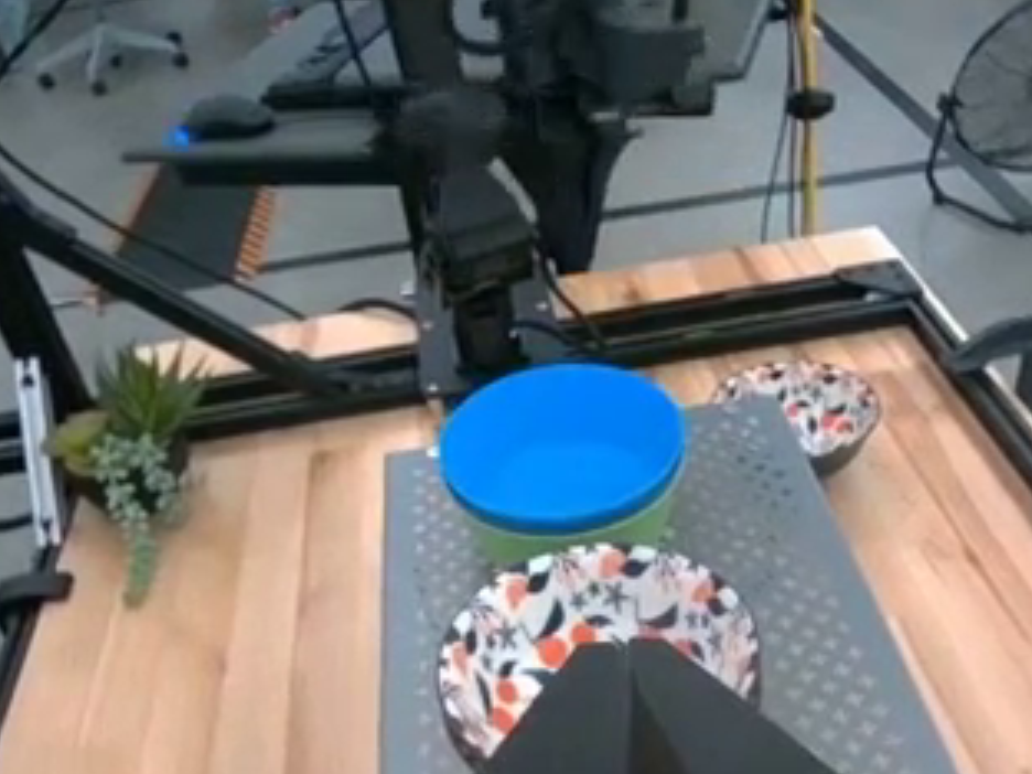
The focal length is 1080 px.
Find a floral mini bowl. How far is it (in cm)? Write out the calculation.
Position in the image: (593, 593)
Endpoints: (437, 674), (744, 605)
Span in pixels = sqrt((744 - 437)^2 + (674 - 605)^2) = 315 px
Actual span: about 12.0 cm
Depth = focal length * actual span / span in pixels = 1080 * 12.0 / 315 = 41.1 cm
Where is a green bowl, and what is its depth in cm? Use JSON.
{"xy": [501, 534], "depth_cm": 49.0}
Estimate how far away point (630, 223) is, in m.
3.012
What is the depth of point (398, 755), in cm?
45.9
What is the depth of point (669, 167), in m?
3.257
